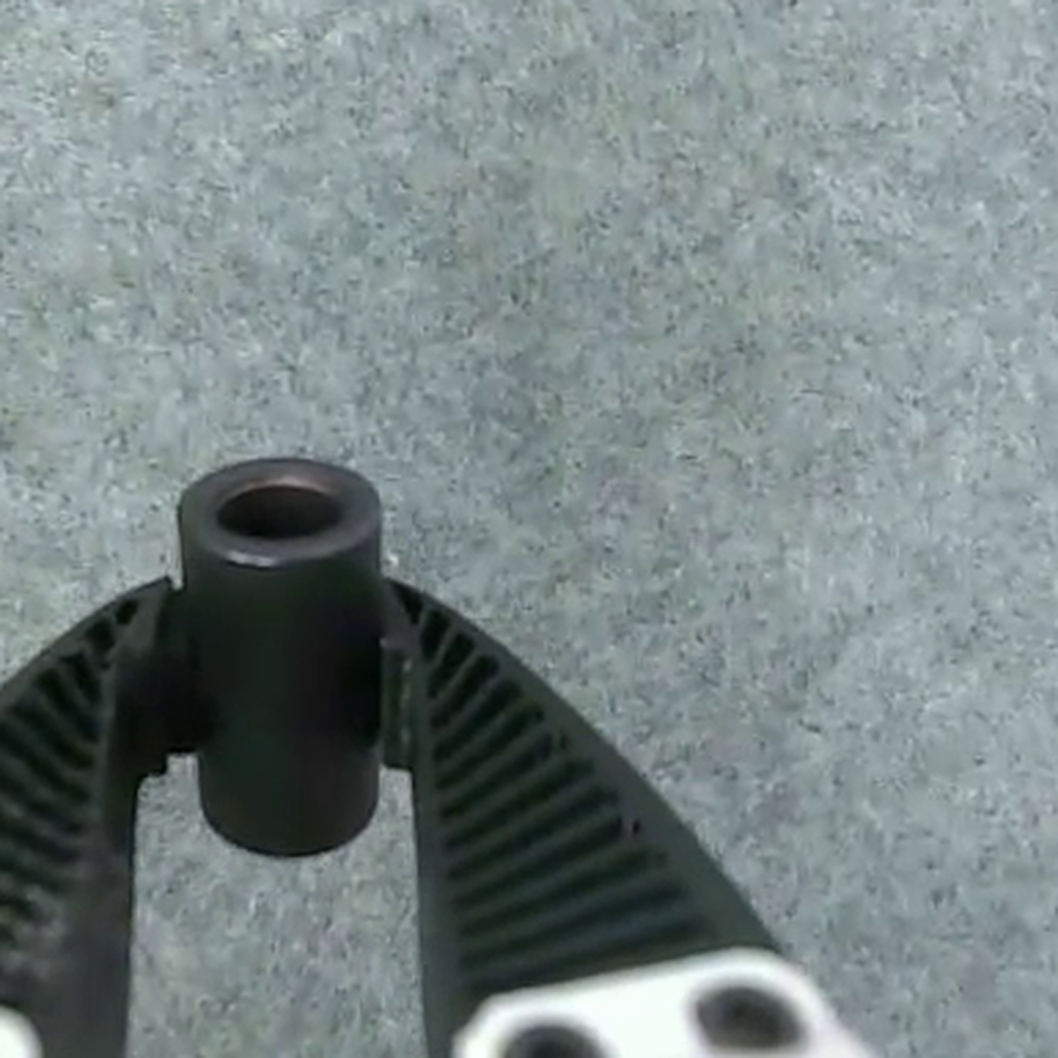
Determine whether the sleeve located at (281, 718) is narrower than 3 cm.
yes
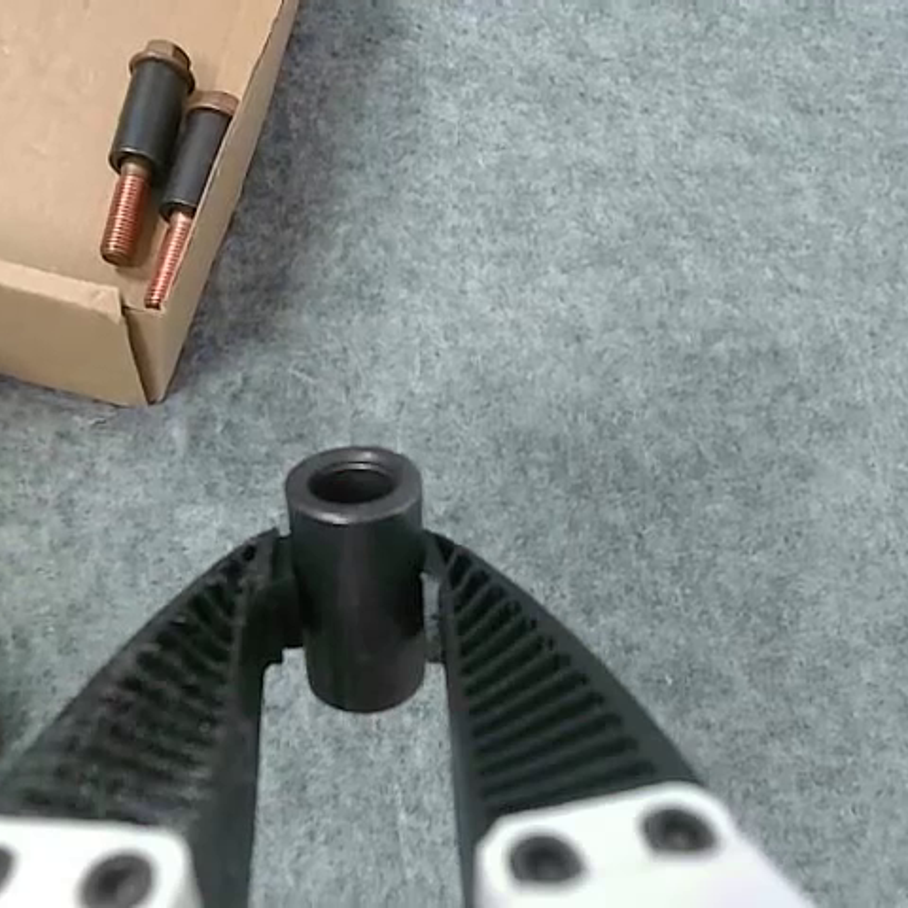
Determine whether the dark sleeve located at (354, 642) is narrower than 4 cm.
yes
